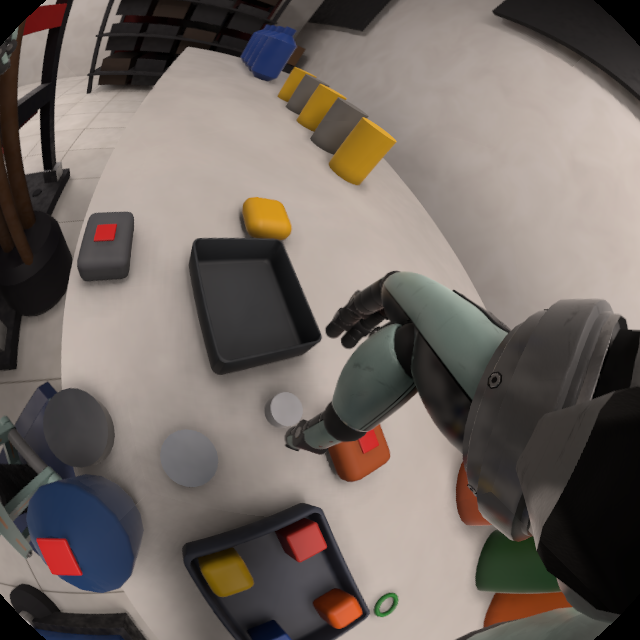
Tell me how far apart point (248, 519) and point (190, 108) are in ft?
2.917

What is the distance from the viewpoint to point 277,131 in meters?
0.624

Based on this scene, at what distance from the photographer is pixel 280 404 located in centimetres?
24.6

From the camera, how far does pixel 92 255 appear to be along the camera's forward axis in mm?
183

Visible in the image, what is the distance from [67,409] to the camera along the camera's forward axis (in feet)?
0.415

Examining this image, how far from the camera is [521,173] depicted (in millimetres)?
974

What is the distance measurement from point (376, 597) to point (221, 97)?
128.7cm

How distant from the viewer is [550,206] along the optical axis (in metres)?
0.883

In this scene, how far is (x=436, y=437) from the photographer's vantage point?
1.207 ft

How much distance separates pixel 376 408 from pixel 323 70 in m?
3.906

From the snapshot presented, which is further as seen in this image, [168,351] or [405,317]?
[168,351]

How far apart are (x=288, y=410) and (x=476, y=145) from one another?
6.074 ft

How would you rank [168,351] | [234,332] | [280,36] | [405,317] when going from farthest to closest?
1. [280,36]
2. [234,332]
3. [168,351]
4. [405,317]

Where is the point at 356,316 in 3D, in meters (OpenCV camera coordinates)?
(0.026, -0.003, 0.183)

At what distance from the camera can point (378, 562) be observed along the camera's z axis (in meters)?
0.213

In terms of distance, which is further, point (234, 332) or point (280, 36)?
point (280, 36)

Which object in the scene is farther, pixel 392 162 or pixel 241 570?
pixel 392 162

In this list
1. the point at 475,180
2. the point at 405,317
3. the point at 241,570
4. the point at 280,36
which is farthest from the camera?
the point at 475,180

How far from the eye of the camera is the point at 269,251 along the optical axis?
1.100 feet

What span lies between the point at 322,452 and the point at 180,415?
6.15 inches

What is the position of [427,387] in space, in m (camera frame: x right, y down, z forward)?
(0.032, 0.020, 0.068)

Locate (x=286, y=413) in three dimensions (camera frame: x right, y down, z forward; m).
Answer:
(-0.034, 0.095, 0.245)

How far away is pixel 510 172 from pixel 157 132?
66.79 inches
